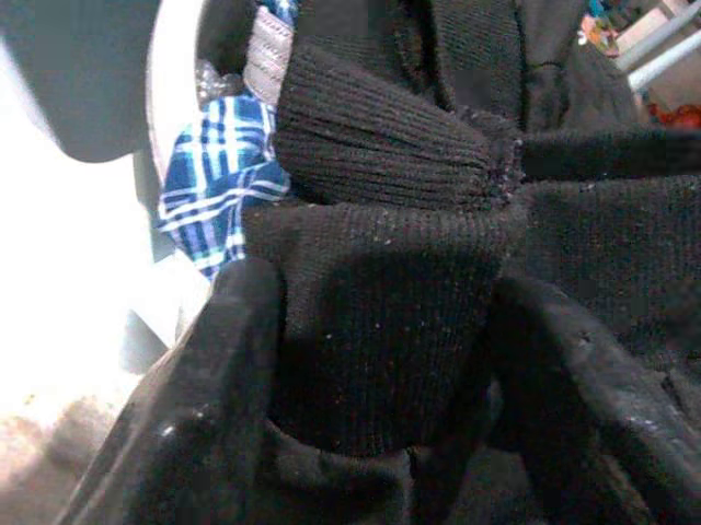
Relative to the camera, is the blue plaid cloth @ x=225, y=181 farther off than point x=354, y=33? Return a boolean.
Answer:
False
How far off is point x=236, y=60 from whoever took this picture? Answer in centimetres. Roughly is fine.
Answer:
~20 centimetres
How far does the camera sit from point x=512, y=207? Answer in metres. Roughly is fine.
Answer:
~0.09 metres
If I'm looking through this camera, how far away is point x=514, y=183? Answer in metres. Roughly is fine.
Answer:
~0.09 metres
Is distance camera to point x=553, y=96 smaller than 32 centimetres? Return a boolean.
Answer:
True
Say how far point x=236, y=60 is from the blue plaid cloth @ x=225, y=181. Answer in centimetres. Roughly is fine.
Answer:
~10 centimetres
